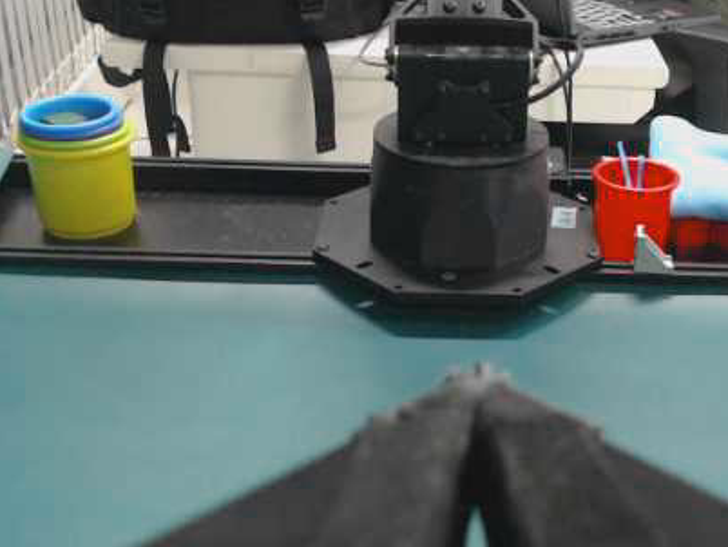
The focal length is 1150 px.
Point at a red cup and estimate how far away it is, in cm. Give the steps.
Pixel: (634, 209)
Edge pixels: (593, 208), (670, 208)
Size in pixels = 670 - 593 = 77 px
True size: about 6.4 cm
Distance = focal length * true size / size in pixels = 1150 * 6.4 / 77 = 95.6 cm
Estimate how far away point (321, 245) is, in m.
0.90
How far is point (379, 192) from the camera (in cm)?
86.9
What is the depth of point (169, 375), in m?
0.76
